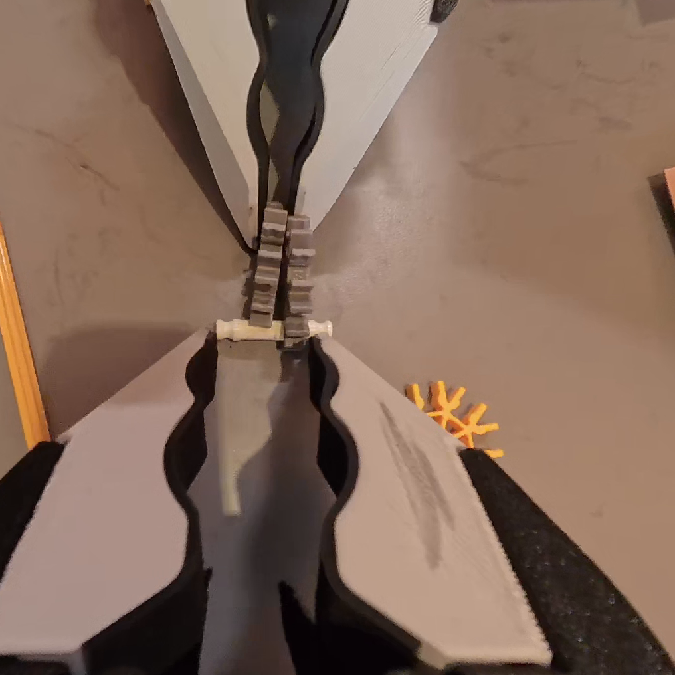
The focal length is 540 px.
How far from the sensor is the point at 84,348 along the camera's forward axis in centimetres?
14.4

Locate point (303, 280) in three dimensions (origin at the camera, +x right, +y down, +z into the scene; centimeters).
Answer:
(-1.0, -1.4, 14.4)

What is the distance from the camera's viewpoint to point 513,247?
0.184 m

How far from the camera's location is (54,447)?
0.086 m

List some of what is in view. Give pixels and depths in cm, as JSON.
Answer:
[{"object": "white rod", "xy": [272, 329], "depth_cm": 14.8}, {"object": "grey connectors", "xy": [279, 268], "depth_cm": 15.7}]

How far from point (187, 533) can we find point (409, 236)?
12.8cm

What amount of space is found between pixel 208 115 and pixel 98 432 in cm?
8.5

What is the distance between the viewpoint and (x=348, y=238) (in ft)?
0.565

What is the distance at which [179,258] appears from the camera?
0.519 ft

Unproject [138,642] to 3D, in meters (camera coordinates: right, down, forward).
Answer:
(-0.025, 0.038, 0.060)

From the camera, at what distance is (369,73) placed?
0.132m

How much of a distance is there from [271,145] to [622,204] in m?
0.118

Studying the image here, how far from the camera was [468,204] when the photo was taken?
0.185 meters

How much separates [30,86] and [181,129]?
4.7 centimetres

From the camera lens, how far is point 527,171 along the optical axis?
0.632ft
